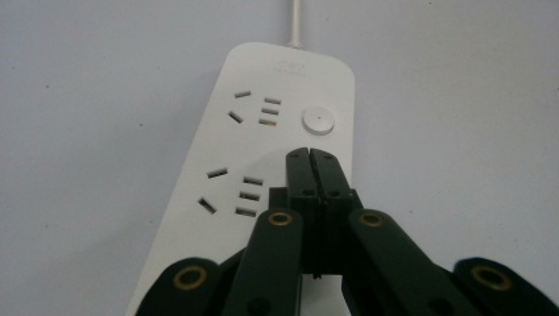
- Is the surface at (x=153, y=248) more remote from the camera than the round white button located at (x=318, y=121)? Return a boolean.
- false
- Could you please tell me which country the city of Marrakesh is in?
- Morocco
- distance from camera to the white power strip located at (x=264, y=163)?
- 11.6 centimetres
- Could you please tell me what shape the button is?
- Round
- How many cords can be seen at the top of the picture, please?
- There is one cord.
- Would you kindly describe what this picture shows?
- A dark gripper is positioned over a white power strip lying on a plain, pale surface.
